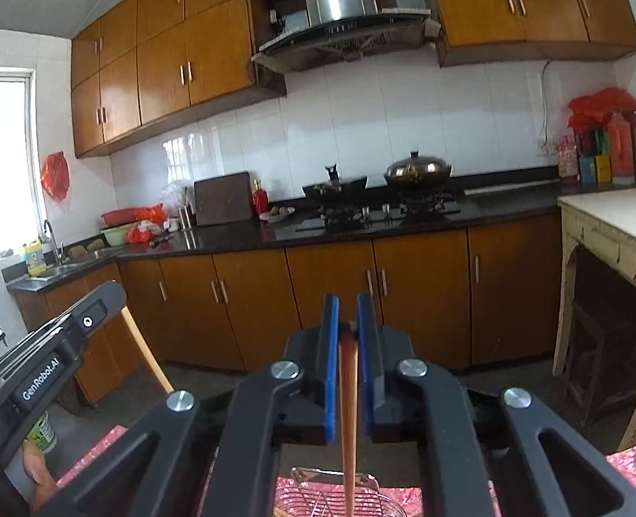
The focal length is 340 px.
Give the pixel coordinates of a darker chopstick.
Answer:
(349,434)

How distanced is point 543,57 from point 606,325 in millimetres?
1338

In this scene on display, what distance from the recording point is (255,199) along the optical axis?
1.869 m

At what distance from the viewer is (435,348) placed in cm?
135.4

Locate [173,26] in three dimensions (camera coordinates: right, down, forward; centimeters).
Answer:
(-83.1, -122.8, 140.5)

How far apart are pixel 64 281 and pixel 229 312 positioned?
910 mm

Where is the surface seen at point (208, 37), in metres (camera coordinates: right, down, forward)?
(-0.585, -1.085, 1.377)

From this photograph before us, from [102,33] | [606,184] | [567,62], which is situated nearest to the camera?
[606,184]

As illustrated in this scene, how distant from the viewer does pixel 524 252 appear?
112.0 cm

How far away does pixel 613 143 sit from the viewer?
101.9 centimetres

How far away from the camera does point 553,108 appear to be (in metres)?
1.330

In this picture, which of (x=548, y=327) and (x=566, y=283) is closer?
(x=566, y=283)

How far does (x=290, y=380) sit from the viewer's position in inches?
3.00

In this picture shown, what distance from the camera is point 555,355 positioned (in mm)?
1126

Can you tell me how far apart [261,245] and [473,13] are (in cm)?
135.4

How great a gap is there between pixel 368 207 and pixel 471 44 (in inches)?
33.89

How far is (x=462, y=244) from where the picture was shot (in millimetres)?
1179

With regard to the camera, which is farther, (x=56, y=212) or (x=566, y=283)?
(x=56, y=212)
